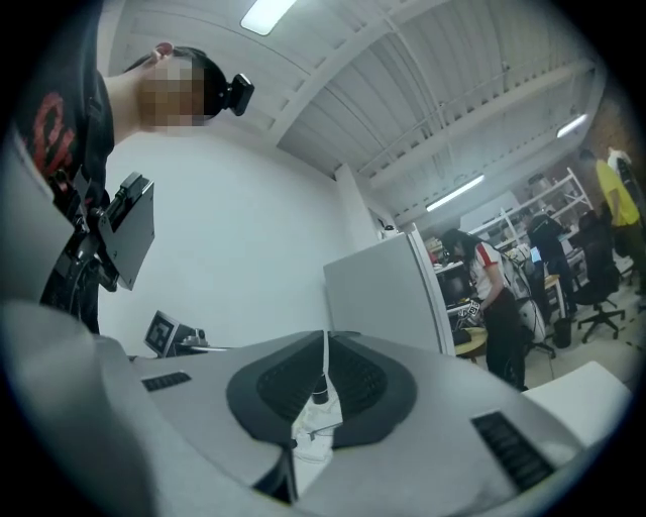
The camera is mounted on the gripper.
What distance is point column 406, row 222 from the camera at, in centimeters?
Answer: Around 330.3 cm.
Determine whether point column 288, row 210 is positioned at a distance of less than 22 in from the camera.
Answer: No.
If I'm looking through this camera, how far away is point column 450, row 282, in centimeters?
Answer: Approximately 223.4 cm.
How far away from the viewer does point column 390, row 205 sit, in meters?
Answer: I'd say 2.887 m.
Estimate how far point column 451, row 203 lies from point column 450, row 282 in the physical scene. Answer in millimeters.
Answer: It comes to 1768 mm.
